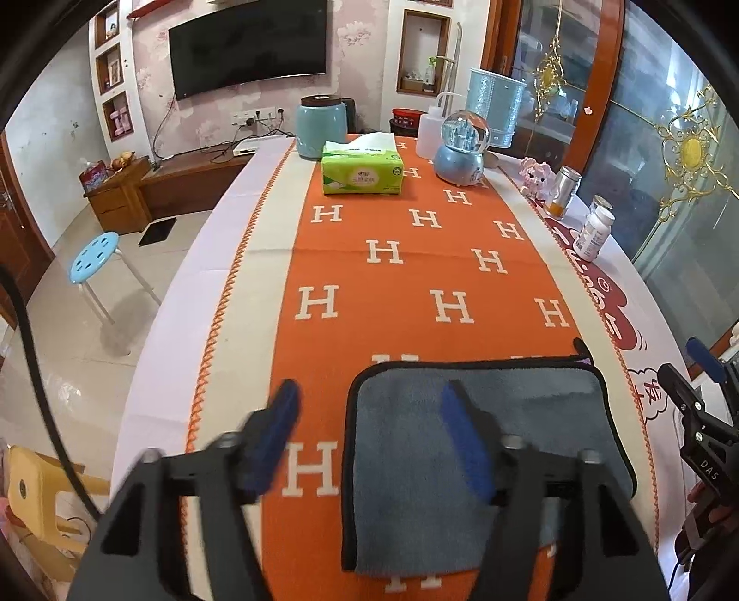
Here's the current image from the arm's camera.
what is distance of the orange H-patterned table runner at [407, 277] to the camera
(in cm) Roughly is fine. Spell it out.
thirty-four centimetres

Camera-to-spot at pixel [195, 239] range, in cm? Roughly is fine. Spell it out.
thirty-seven centimetres

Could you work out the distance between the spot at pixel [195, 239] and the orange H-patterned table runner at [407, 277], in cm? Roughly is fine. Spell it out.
thirty-three centimetres

